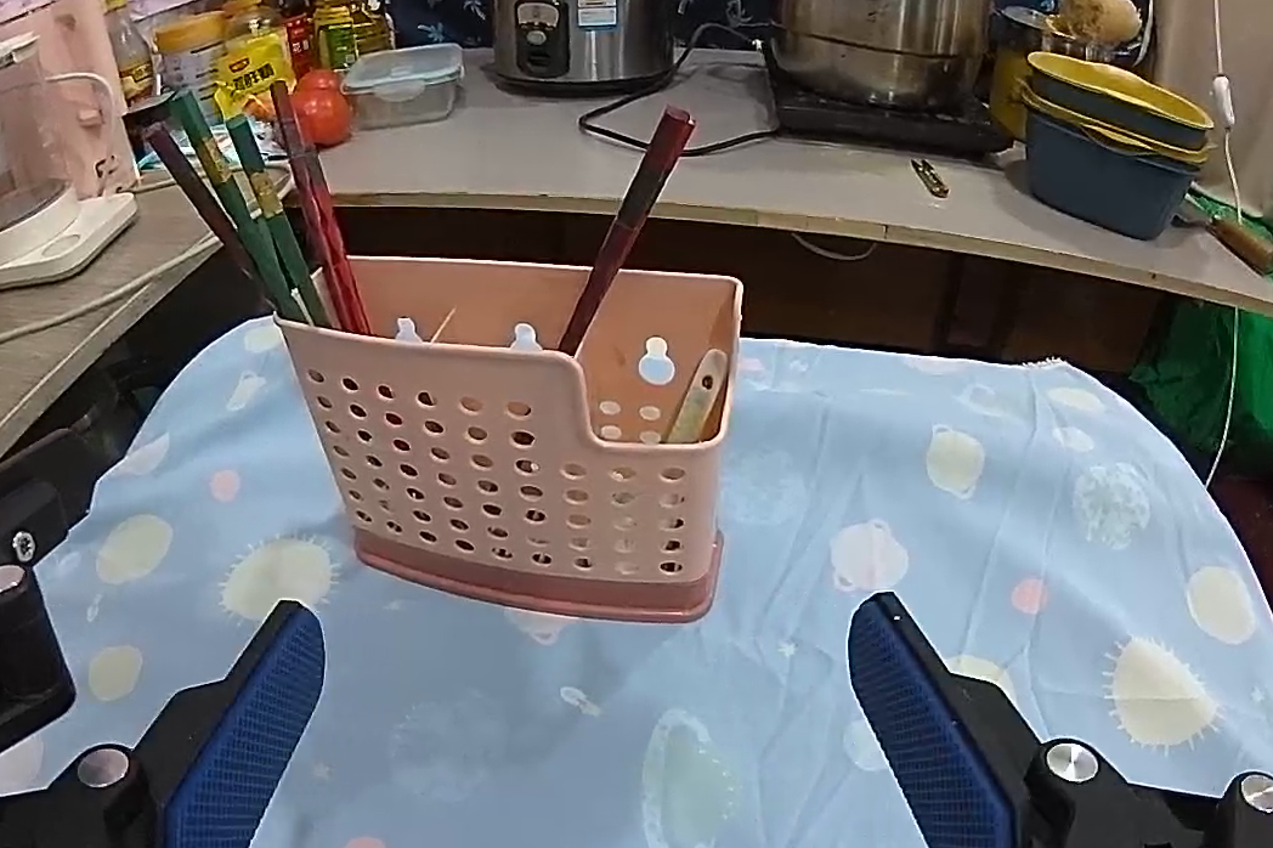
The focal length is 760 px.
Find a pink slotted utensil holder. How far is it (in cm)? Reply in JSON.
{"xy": [492, 469], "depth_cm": 30.4}
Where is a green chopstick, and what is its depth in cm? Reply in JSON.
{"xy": [188, 113], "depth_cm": 23.0}
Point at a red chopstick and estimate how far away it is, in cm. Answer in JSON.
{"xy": [303, 163], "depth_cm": 31.3}
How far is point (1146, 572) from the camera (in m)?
0.32
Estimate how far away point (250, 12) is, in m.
0.81
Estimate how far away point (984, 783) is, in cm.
6.9
